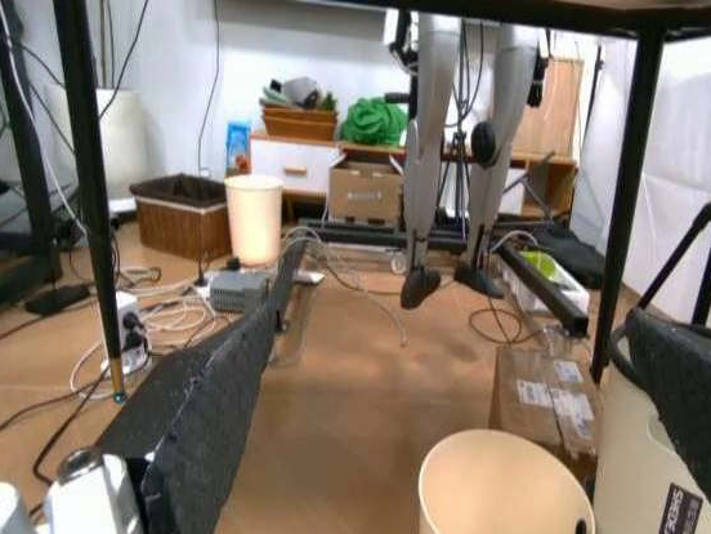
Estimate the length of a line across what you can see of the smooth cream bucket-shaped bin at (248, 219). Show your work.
Physical size ≈ 21.0 cm
Opposite edges: (229, 219), (280, 219)
Apparent size = 280 - 229 = 51 px
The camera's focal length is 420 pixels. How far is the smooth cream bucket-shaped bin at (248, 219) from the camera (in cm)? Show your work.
Distance from the camera = focal length · physical size / apparent size = 420 · 21.0 / 51 = 172.9 cm
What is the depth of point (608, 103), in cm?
213.6
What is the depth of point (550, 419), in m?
0.774
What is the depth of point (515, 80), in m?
1.114
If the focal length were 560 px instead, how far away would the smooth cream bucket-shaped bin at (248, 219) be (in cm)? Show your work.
Distance from the camera = focal length · physical size / apparent size = 560 · 21.0 / 51 = 230.6 cm
